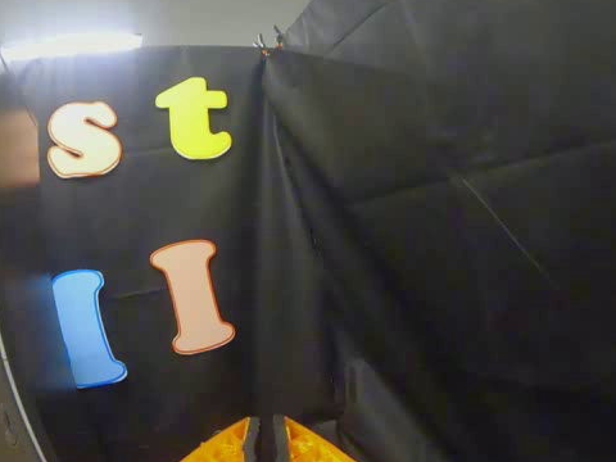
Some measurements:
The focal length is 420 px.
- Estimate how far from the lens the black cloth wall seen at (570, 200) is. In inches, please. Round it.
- 17 inches.
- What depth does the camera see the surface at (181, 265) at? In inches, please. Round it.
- 36 inches.
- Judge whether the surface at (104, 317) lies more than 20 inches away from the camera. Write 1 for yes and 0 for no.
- 1
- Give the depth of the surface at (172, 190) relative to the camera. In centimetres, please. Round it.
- 94 centimetres.
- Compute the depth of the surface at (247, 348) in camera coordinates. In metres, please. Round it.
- 0.98 metres.
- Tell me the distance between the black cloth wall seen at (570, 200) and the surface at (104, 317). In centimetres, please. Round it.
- 88 centimetres.
